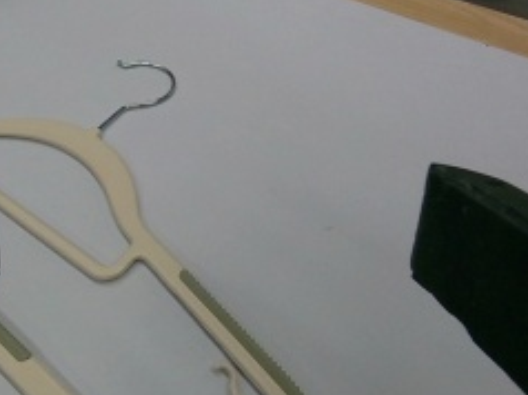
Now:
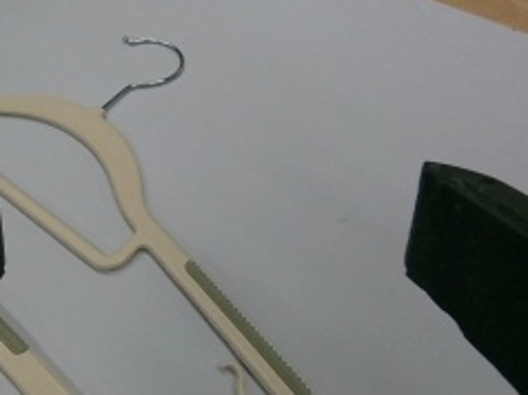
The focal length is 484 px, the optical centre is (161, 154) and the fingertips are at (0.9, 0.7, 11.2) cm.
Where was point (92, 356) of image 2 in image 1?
[91, 361]
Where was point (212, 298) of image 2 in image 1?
[206, 305]
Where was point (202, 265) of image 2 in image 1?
[196, 273]
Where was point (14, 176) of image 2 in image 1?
[13, 193]
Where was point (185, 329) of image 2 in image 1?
[180, 334]
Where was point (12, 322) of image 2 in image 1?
[14, 331]
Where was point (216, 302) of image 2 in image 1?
[209, 309]
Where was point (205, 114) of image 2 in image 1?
[197, 132]
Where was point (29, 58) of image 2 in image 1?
[28, 83]
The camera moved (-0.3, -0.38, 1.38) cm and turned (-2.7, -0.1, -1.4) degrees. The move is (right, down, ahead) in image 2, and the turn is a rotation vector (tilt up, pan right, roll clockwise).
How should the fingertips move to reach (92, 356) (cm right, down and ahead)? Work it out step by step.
Match in image 1: (91, 361)
Lens distortion: small
With the camera's turn undone = (91, 361) rotated by (2.7, 0.1, 1.4) degrees = (88, 333)
Disparity in y = 333 - 356 = -23 px
Pixels from centre = 333 - 154 = 179 px
Depth = (focal length · move down - pixels from centre · move ahead) / disparity = (484 · (-0.38) - 179 · 1.38) / (-23) = (-183.92 - 247.02) / (-23) = -430.94 / (-23) = 18.7 cm
Right of the camera = (x - centre x) · depth / focal length = (92 - 161) · 18.7 / 484 = -2.7 cm
Down from the camera = (y - centre y) · depth / focal length = (356 - 154) · 18.7 / 484 = 7.8 cm
Offset = (right, down, depth) - fingertips = (-2.7, 7.8, 18.7) - (0.9, 0.7, 11.2) = (-3.6, 7.1, 7.5) cm
Would closing now pinch that exact spot? no
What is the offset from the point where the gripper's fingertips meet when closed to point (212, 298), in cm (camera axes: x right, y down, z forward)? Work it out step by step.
Match in image 1: (206, 305)
Lens distortion: small
With the camera's turn undone = (206, 305) rotated by (2.7, 0.1, 1.4) degrees = (203, 281)
Disparity in y = 281 - 298 = -17 px
Pixels from centre = 281 - 154 = 127 px
Depth = (focal length · move down - pixels from centre · move ahead) / disparity = (484 · (-0.38) - 127 · 1.38) / (-17) = (-183.92 - 175.26) / (-17) = -359.18 / (-17) = 21.1 cm
Right of the camera = (x - centre x) · depth / focal length = (212 - 161) · 21.1 / 484 = 2.2 cm
Down from the camera = (y - centre y) · depth / focal length = (298 - 154) · 21.1 / 484 = 6.3 cm
Offset = (right, down, depth) - fingertips = (2.2, 6.3, 21.1) - (0.9, 0.7, 11.2) = (1.3, 5.6, 9.9) cm
Would closing now pinch that exact spot? no
